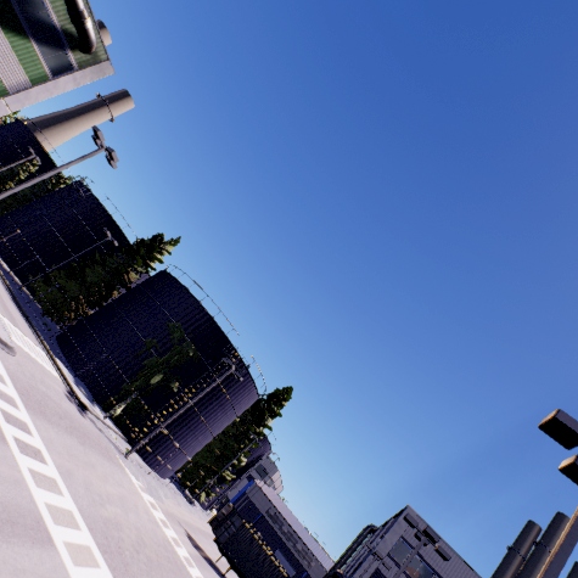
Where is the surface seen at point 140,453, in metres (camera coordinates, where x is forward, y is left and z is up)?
(34.04, 13.07, -14.43)

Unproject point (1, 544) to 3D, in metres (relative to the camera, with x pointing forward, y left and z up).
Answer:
(8.74, 6.49, -5.77)

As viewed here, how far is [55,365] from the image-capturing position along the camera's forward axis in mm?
28351

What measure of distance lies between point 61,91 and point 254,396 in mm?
31705

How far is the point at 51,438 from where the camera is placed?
1678cm

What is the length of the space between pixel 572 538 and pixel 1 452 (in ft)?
47.7

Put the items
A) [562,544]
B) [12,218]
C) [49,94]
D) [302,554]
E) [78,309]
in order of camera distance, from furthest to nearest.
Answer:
[302,554] > [12,218] > [78,309] > [49,94] > [562,544]

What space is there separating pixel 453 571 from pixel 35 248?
170 feet

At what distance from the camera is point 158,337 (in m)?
35.8

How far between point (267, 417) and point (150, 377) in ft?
70.7

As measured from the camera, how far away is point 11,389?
16.4 m

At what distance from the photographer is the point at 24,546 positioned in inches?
373

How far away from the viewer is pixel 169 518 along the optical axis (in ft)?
91.9

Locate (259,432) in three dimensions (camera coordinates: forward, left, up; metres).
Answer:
(49.40, 3.78, -18.28)

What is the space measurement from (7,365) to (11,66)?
19.0m

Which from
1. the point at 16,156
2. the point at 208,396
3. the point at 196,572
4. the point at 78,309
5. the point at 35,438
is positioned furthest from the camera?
the point at 16,156

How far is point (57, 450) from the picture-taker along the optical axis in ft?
53.8

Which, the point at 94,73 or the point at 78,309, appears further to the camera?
the point at 78,309

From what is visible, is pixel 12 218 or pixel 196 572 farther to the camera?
pixel 12 218

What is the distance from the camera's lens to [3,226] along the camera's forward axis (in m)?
45.0

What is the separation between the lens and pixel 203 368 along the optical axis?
3643 cm

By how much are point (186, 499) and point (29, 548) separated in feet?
126

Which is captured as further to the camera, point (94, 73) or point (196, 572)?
point (94, 73)
